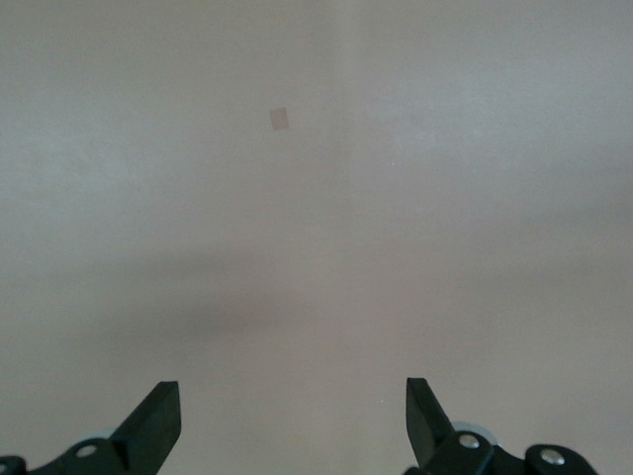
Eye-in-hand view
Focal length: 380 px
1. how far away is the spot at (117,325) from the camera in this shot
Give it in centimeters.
60.4 cm
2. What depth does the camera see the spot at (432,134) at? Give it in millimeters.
557 mm
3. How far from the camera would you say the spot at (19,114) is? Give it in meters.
0.550 m
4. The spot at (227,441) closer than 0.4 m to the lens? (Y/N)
N
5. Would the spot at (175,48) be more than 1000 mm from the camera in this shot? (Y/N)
N
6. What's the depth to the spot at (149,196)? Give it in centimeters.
57.1 cm
